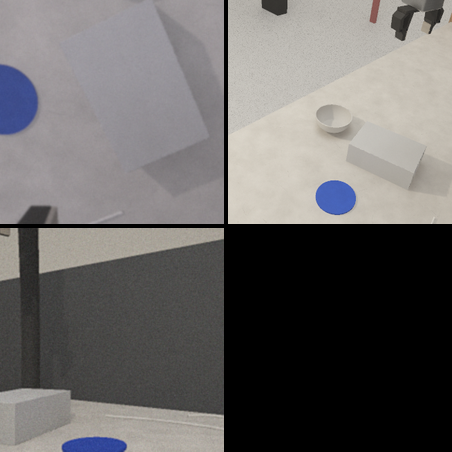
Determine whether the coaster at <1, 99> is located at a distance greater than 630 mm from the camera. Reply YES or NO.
NO

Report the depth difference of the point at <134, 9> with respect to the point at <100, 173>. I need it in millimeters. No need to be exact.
-122 mm

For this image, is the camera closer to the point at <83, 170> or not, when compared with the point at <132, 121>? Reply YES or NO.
NO

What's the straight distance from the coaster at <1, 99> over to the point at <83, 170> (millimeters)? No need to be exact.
147 mm

